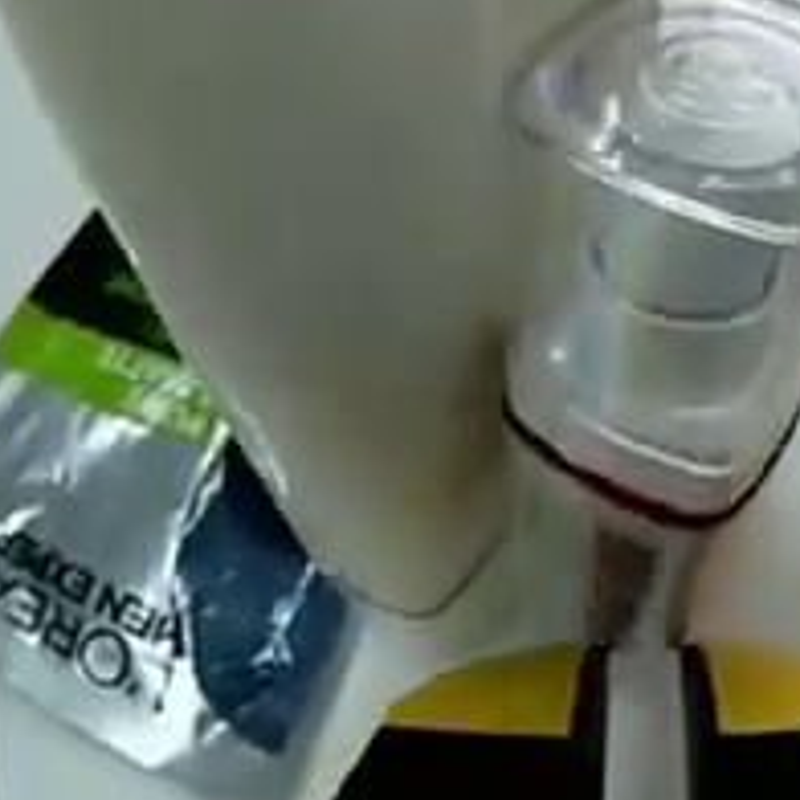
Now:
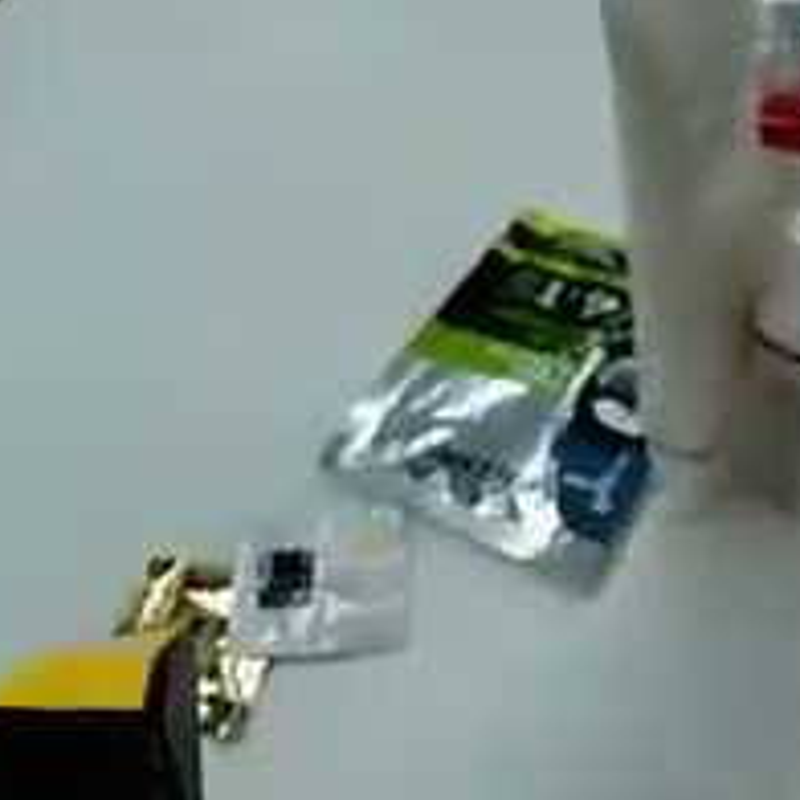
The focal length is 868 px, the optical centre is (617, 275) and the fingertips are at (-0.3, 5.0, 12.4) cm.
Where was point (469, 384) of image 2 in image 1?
[68, 421]
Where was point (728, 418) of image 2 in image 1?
[466, 550]
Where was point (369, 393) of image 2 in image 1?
out of view
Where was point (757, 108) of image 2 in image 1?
out of view
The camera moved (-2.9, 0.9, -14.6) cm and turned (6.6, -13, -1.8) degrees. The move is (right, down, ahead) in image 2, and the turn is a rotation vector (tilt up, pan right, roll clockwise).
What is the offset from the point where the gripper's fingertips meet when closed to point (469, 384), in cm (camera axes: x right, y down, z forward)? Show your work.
In image 1: (68, 421)
Lens distortion: too large to triangulate
Depth by eye ≈ 33.1 cm
Right of the camera = (x − centre x) × depth / focal length = (469 − 617) × 33.1 / 868 = -5.6 cm
Down from the camera = (y − centre y) × depth / focal length = (384 − 275) × 33.1 / 868 = 4.2 cm
Offset = (right, down, depth) − fingertips = (-5.6, 4.2, 33.1) − (-0.3, 5.0, 12.4) = (-5.3, -0.8, 20.7) cm
Between the fingers? no
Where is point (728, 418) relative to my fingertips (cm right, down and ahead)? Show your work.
In image 1: (466, 550)
Lens distortion: small
Without the rotation = (466, 550) rotated by (-6.6, 13, 1.8) degrees = (652, 658)
Parallax in y = 658 − 418 = 240 px
Pixels from centre = 658 − 275 = 383 px
Depth = (focal length × move down − pixels from centre × move ahead) / parallax = (868 × 0.9 − 383 × (-14.6)) / 240 = (781.2 − (-5591.8)) / 240 = 6373 / 240 = 26.6 cm
Right of the camera = (x − centre x) × depth / focal length = (728 − 617) × 26.6 / 868 = 3.4 cm
Down from the camera = (y − centre y) × depth / focal length = (418 − 275) × 26.6 / 868 = 4.4 cm
Offset = (right, down, depth) − fingertips = (3.4, 4.4, 26.6) − (-0.3, 5.0, 12.4) = (3.7, -0.6, 14.2) cm
Between the fingers? no
